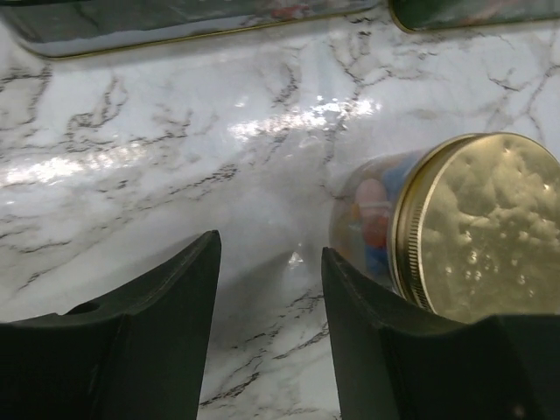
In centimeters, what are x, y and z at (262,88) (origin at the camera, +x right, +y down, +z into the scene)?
(-1.0, -5.9, 16.0)

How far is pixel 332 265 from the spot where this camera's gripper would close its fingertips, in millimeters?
37

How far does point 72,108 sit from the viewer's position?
0.136m

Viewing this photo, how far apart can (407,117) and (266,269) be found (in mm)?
112

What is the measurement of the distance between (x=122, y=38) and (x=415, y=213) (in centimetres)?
13.0

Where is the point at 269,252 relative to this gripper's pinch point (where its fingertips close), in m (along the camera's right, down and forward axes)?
(0.000, 0.000, 0.017)

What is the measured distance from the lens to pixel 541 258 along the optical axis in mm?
135

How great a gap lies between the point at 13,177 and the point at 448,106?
21.5cm

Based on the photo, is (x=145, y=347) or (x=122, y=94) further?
(x=122, y=94)

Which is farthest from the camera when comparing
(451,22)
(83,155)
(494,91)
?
(494,91)

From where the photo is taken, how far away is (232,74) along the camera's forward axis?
155 millimetres

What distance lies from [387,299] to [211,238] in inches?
3.14

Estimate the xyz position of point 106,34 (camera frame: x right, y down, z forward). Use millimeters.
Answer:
(-65, -66, 125)

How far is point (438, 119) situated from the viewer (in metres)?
0.194

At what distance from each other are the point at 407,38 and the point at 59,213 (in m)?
0.190

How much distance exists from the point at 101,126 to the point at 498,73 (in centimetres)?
22.2

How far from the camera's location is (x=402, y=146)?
18.7 cm

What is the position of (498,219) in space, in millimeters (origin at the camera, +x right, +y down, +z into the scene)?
(81, 2, 127)

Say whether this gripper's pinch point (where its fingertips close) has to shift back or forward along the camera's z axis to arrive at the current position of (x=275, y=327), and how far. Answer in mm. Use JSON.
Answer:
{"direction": "forward", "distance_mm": 21}

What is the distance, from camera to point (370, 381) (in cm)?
6.2

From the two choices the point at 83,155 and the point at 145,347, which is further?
the point at 83,155

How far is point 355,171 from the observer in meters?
0.178

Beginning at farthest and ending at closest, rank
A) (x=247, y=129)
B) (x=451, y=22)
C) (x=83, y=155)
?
(x=451, y=22), (x=247, y=129), (x=83, y=155)

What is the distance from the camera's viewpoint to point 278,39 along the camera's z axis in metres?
0.161

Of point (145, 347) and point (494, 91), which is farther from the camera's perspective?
point (494, 91)

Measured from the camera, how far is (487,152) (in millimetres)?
124

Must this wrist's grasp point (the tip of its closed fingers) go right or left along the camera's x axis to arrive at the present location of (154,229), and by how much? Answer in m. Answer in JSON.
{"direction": "left", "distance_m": 0.049}
